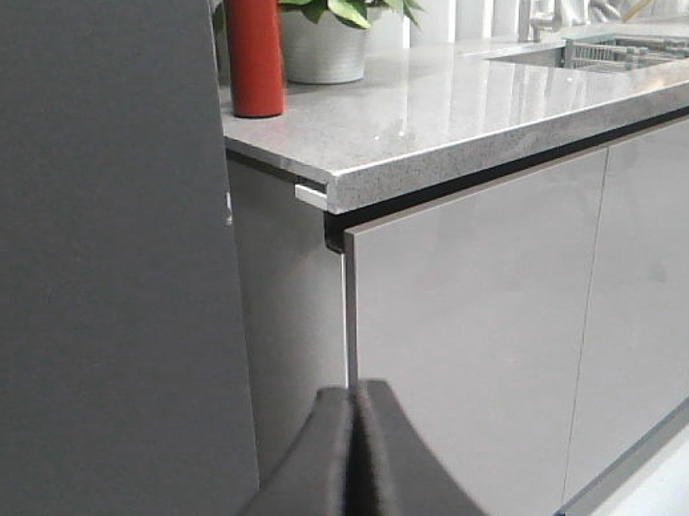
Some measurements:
Comparing how far the red bottle @ (x=252, y=28) and the potted plant @ (x=329, y=1) are from the camera, the farther is the potted plant.
Looking through the camera, pixel (x=542, y=419) is about 112 cm away.
The camera is separated from pixel (x=131, y=424) by 54 cm.
The range from the camera to pixel (x=605, y=229) is 106 cm.
In camera coordinates, pixel (x=667, y=242) has a depth of 125 cm.
The straight-line distance between the red bottle @ (x=252, y=28) and pixel (x=667, y=242) is 89 cm.
The direct distance between pixel (x=128, y=116) and the potted plant @ (x=329, y=1) works out to 57 cm.
In this photo, of pixel (x=128, y=116) and pixel (x=173, y=357), the more distant one is pixel (x=173, y=357).
